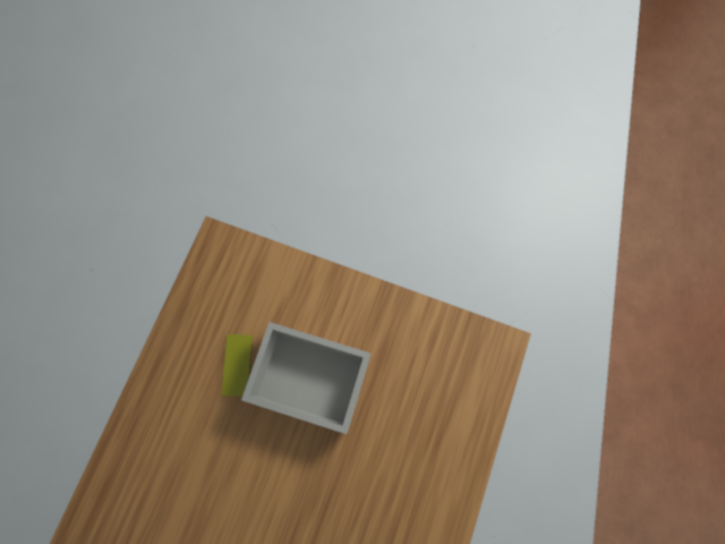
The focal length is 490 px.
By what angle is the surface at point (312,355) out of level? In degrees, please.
0

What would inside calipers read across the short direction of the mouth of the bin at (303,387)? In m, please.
0.064

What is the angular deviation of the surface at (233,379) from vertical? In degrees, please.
90

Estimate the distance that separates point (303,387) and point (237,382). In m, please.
0.066

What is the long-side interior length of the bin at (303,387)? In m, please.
0.090

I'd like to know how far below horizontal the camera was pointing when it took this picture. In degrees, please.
76

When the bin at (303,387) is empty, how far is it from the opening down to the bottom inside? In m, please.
0.036

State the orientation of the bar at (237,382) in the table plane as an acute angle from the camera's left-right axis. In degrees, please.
88

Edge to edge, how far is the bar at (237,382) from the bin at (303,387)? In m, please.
0.005

